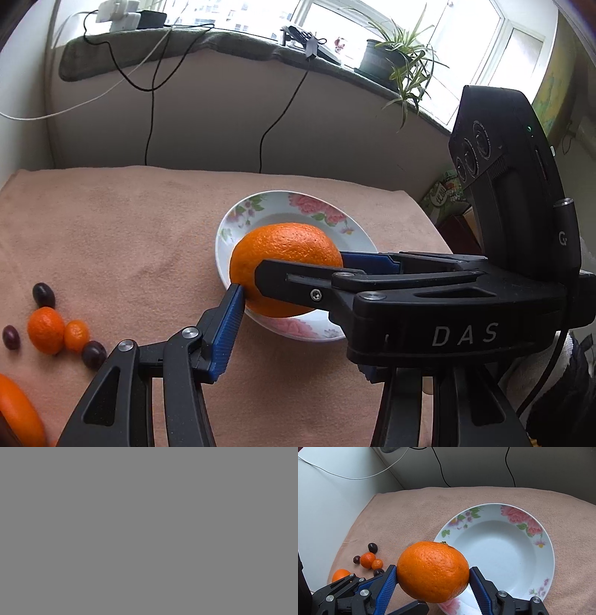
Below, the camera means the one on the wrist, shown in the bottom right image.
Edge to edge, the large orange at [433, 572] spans 6.4 centimeters.
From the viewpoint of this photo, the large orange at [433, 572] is 9.4 centimeters away.
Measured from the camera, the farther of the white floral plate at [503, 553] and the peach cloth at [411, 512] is the peach cloth.
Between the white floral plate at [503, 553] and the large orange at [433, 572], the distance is 12.4 centimeters.
